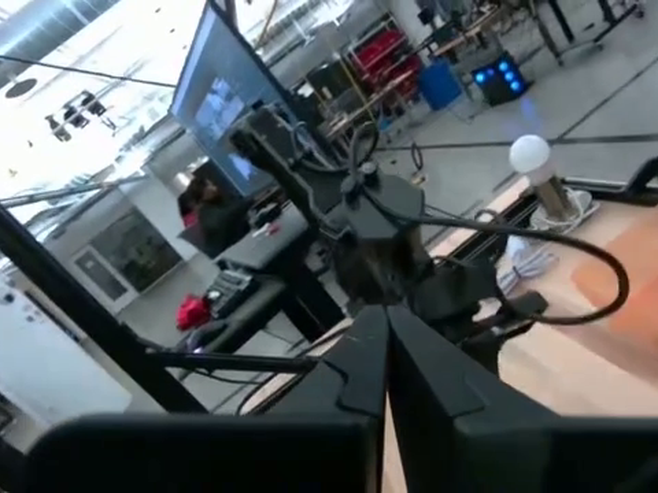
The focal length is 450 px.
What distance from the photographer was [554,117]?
352.3 centimetres

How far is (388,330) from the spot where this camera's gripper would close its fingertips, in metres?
0.020

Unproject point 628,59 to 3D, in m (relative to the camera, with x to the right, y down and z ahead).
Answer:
(2.426, -1.514, 3.495)

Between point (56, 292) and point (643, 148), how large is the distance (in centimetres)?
284.4

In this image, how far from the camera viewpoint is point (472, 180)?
354.1cm

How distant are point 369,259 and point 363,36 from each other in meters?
5.168

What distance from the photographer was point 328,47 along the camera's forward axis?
4901mm

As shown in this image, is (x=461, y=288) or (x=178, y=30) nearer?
(x=461, y=288)

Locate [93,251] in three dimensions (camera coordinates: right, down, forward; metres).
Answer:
(-2.351, 0.049, 4.506)

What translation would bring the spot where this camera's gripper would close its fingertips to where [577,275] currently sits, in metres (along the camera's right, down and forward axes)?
(0.263, 0.014, 0.375)

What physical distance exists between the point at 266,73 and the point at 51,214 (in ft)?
13.737

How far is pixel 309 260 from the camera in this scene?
126.3 cm

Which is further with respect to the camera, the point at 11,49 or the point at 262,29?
the point at 262,29

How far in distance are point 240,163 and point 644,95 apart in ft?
9.562

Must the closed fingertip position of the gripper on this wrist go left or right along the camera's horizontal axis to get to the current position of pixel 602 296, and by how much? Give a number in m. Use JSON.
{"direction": "right", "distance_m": 0.272}

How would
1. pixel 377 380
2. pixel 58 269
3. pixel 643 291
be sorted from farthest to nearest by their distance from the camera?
pixel 58 269 → pixel 643 291 → pixel 377 380

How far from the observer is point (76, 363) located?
3.839 metres

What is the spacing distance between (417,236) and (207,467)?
0.351 m

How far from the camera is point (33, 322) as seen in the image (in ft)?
12.206

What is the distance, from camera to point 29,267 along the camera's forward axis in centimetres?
63.8

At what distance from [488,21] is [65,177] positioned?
15.511ft

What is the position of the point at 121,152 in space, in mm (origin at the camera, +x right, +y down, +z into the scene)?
(-2037, -922, 4418)

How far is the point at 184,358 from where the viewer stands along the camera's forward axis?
709 millimetres

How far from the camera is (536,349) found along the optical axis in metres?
0.519

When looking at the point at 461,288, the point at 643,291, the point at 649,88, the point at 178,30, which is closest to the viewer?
the point at 461,288

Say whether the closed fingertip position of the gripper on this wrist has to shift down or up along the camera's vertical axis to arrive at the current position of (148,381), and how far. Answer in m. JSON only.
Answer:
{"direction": "down", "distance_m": 0.193}
